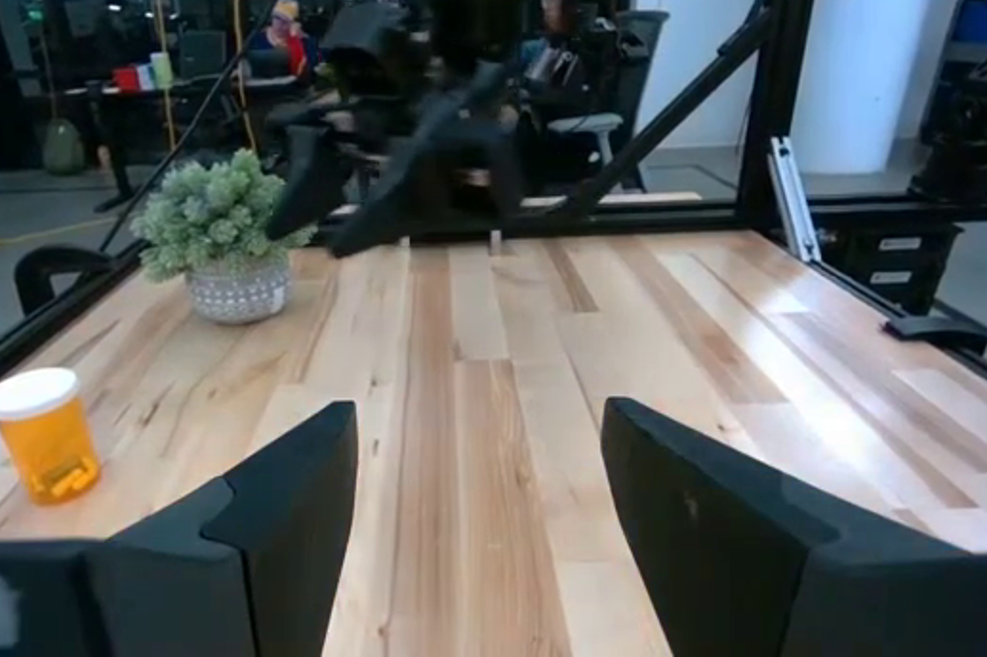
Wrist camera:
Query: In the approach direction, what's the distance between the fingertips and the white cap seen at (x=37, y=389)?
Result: 20.8 cm
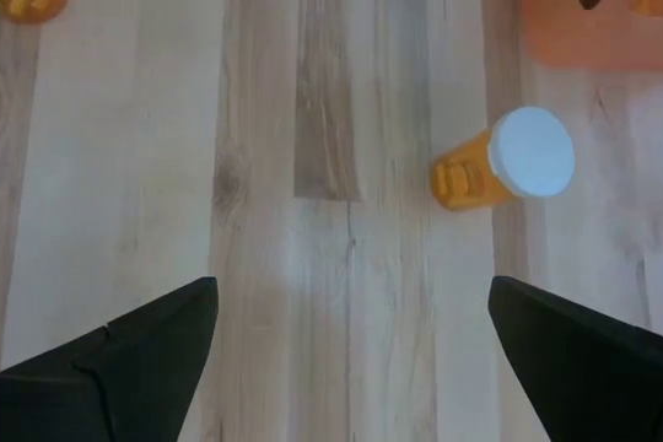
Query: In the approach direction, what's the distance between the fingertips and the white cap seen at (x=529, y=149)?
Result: 9.3 cm
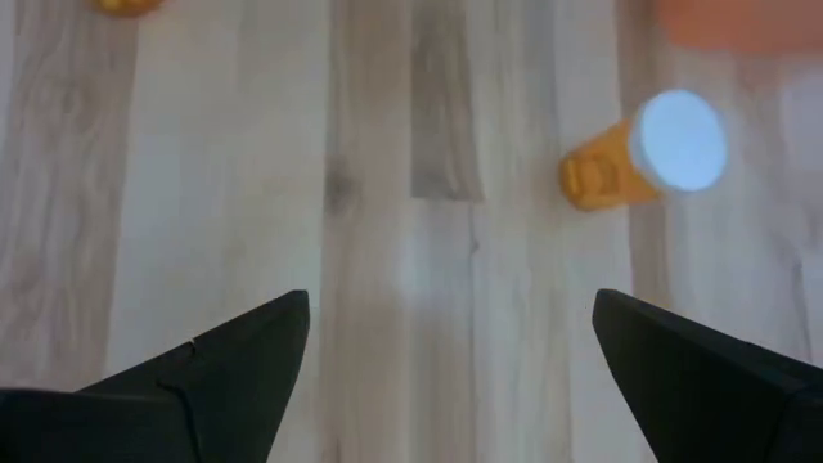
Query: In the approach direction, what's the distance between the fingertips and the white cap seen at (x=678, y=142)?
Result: 8.3 cm
